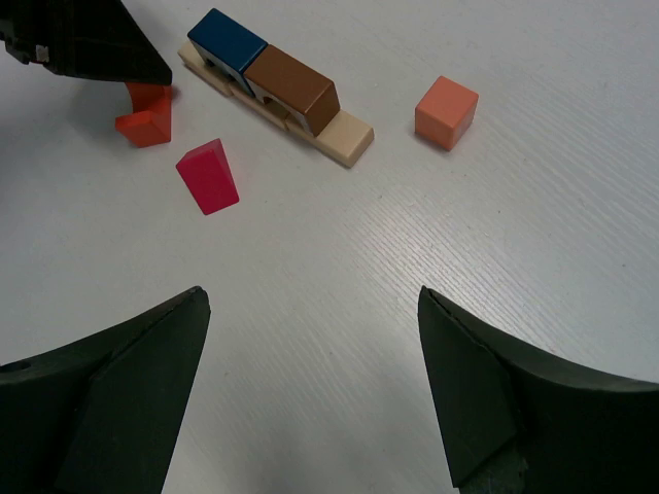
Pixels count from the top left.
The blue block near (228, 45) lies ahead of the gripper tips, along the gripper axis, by 209 mm.
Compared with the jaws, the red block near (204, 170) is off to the left.
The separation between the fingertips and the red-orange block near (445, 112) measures 169 mm.
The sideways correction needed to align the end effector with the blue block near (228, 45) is 67 mm to the left.
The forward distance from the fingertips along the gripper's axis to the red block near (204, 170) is 143 mm.
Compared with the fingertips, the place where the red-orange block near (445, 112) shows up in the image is higher.
